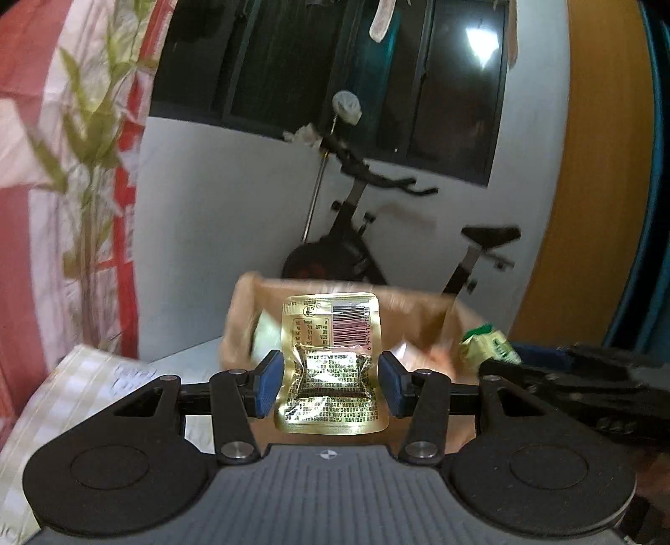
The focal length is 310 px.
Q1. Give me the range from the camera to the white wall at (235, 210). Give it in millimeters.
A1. Somewhere near 1301 millimeters.

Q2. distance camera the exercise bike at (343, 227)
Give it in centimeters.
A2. The exercise bike at (343, 227) sits about 138.8 centimeters away.

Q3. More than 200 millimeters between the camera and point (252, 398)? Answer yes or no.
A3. no

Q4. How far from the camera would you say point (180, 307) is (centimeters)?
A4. It's roughly 120.7 centimeters from the lens.

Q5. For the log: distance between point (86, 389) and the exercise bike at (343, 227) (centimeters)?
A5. Estimated: 119.5 centimeters.

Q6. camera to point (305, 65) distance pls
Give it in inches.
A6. Around 57.5 inches.

